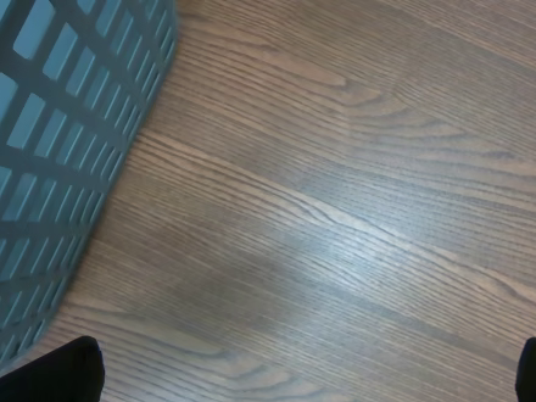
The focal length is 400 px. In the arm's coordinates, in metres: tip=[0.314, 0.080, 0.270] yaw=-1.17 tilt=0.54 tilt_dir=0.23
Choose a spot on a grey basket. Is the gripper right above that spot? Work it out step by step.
Grey basket: pixel (40, 71)
Spot straight below the gripper: (272, 278)
Error right in the picture ≈ -0.111 m
Error up in the picture ≈ 0.107 m
Picture right, in the arm's axes = (cos(yaw), sin(yaw)) = (cos(-1.17), sin(-1.17)) = (0.390, -0.921)
Picture up, in the arm's axes = (-sin(yaw), cos(yaw)) = (0.921, 0.390)
Move = error right × picture right + error up × picture up = -0.111 × (0.390, -0.921) + 0.107 × (0.921, 0.390) = (0.055, 0.144) m
Goal = tip + move = (0.314, 0.080) + (0.055, 0.144) = (0.369, 0.224) m
Distance to move = √(0.055² + 0.144²) = 0.154 m
Lined up (within 0.02 m)? 0.154 ≥ 0.02, so no
